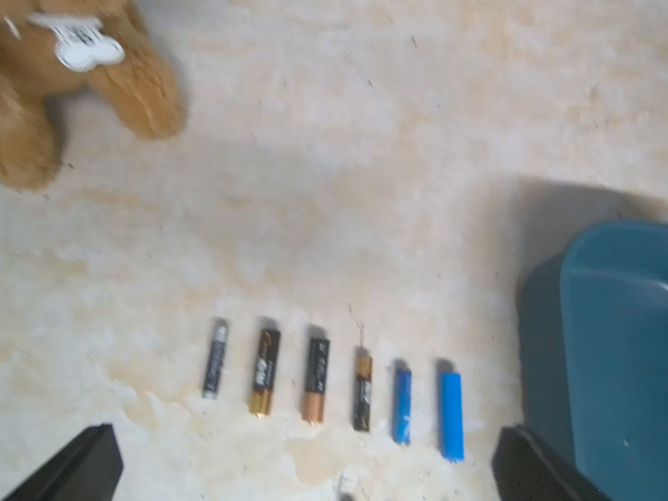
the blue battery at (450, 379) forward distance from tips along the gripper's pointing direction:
12.9 centimeters.
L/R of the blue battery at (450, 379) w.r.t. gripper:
Right.
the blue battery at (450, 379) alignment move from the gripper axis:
Right 8.6 centimeters / down 12.1 centimeters.
